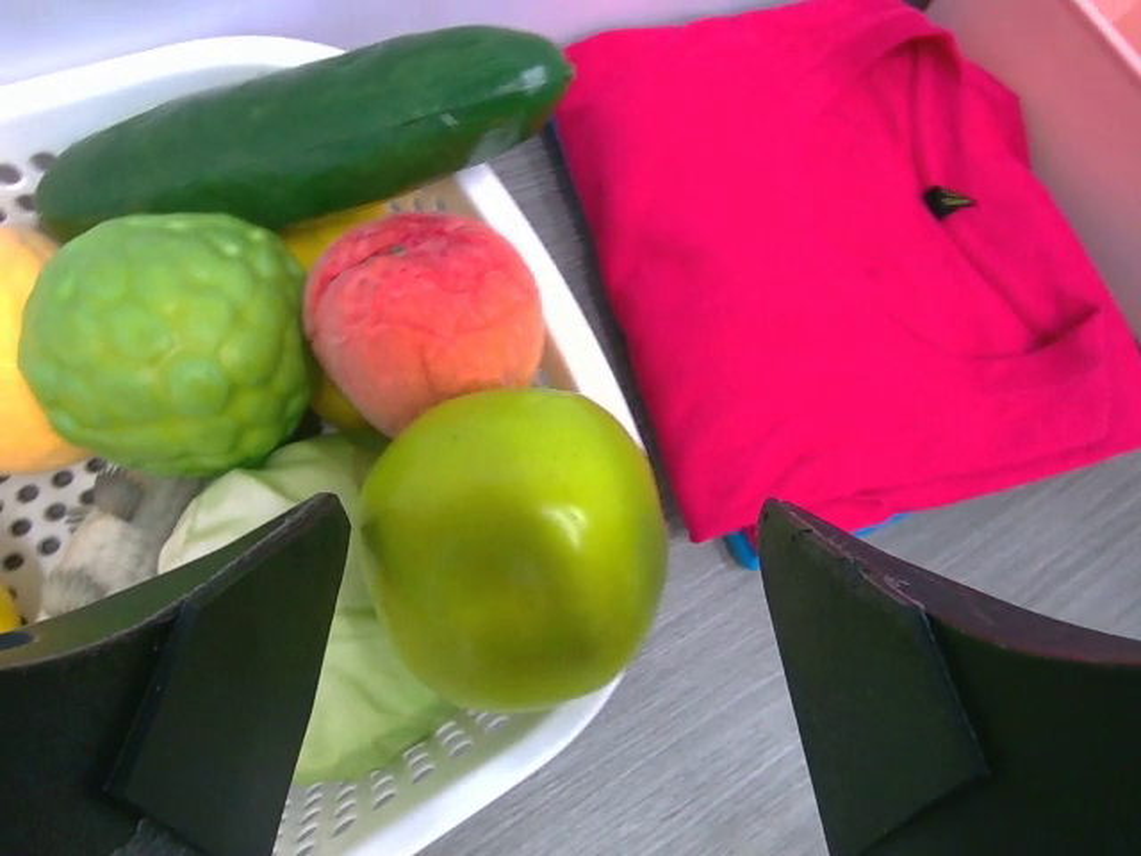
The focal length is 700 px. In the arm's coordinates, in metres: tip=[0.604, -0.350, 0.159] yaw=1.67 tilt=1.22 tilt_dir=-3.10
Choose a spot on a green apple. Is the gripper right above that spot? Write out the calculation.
Green apple: pixel (514, 544)
Spot straight below the gripper: (556, 517)
Gap right in the picture ≈ -0.010 m
Gap up in the picture ≈ -0.008 m
Picture right, in the arm's axes = (cos(yaw), sin(yaw)) = (cos(1.67), sin(1.67)) = (-0.099, 0.995)
Picture up, in the arm's axes = (-sin(yaw), cos(yaw)) = (-0.995, -0.099)
Move = gap right · picture right + gap up · picture up = -0.010 · (-0.099, 0.995) + (-0.008) · (-0.995, -0.099) = (0.009, -0.009) m
Goal = tip + move = (0.604, -0.350) + (0.009, -0.009) = (0.613, -0.359) m
Distance to move = √(0.009² + (-0.009)²) = 0.013 m
Lined up (within 0.02 m)? 0.013 < 0.02, so yes
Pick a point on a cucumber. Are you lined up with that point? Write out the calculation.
Cucumber: pixel (305, 131)
Spot straight below the gripper: (556, 517)
Gap right in the picture ≈ -0.066 m
Gap up in the picture ≈ 0.105 m
Picture right, in the arm's axes = (cos(yaw), sin(yaw)) = (cos(1.67), sin(1.67)) = (-0.099, 0.995)
Picture up, in the arm's axes = (-sin(yaw), cos(yaw)) = (-0.995, -0.099)
Move = gap right · picture right + gap up · picture up = -0.066 · (-0.099, 0.995) + 0.105 · (-0.995, -0.099) = (-0.098, -0.076) m
Goal = tip + move = (0.604, -0.350) + (-0.098, -0.076) = (0.506, -0.426) m
Distance to move = √((-0.098)² + (-0.076)²) = 0.124 m
Lined up (within 0.02 m)? 0.124 ≥ 0.02, so no
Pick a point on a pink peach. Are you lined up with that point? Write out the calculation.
Pink peach: pixel (423, 312)
Spot straight below the gripper: (556, 517)
Gap right in the picture ≈ -0.032 m
Gap up in the picture ≈ 0.050 m
Picture right, in the arm's axes = (cos(yaw), sin(yaw)) = (cos(1.67), sin(1.67)) = (-0.099, 0.995)
Picture up, in the arm's axes = (-sin(yaw), cos(yaw)) = (-0.995, -0.099)
Move = gap right · picture right + gap up · picture up = -0.032 · (-0.099, 0.995) + 0.050 · (-0.995, -0.099) = (-0.047, -0.037) m
Goal = tip + move = (0.604, -0.350) + (-0.047, -0.037) = (0.557, -0.387) m
Distance to move = √((-0.047)² + (-0.037)²) = 0.060 m
Lined up (within 0.02 m)? 0.060 ≥ 0.02, so no
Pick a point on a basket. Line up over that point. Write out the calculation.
Basket: pixel (569, 325)
Spot straight below the gripper: (556, 517)
Gap right in the picture ≈ 0.007 m
Gap up in the picture ≈ 0.064 m
Picture right, in the arm's axes = (cos(yaw), sin(yaw)) = (cos(1.67), sin(1.67)) = (-0.099, 0.995)
Picture up, in the arm's axes = (-sin(yaw), cos(yaw)) = (-0.995, -0.099)
Move = gap right · picture right + gap up · picture up = 0.007 · (-0.099, 0.995) + 0.064 · (-0.995, -0.099) = (-0.064, 0.001) m
Goal = tip + move = (0.604, -0.350) + (-0.064, 0.001) = (0.540, -0.349) m
Distance to move = √((-0.064)² + 0.001²) = 0.064 m
Lined up before moving (within 0.02 m)? 0.064 ≥ 0.02, so no
